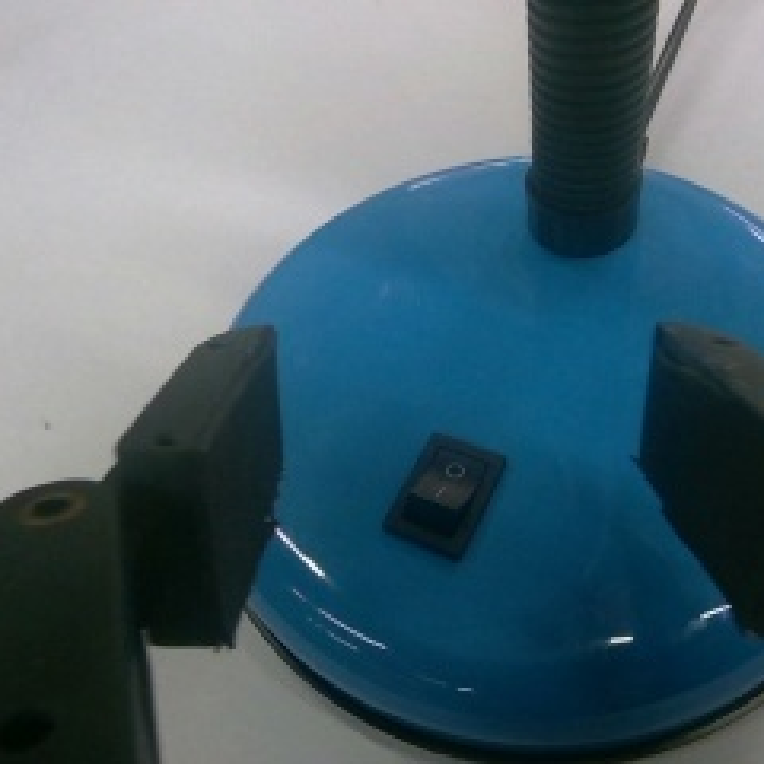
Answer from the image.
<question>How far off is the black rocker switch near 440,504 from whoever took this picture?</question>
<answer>5 inches, roughly.</answer>
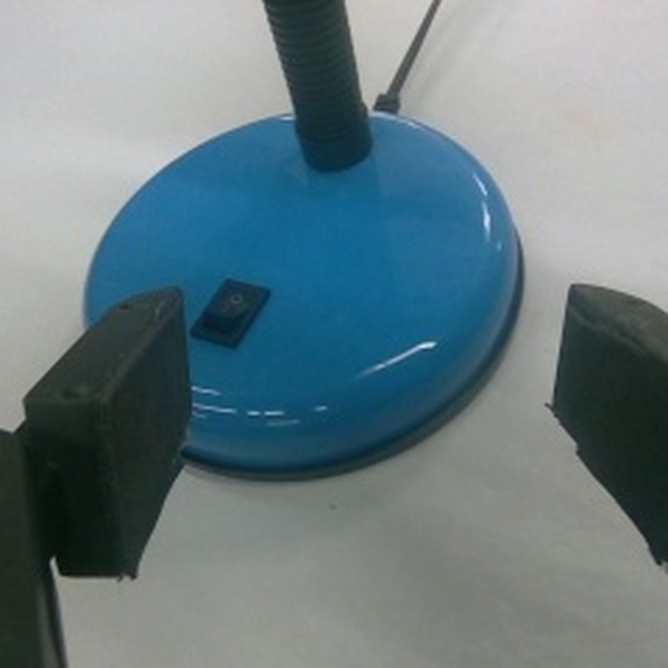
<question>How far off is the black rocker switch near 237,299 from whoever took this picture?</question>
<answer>7 inches, roughly.</answer>
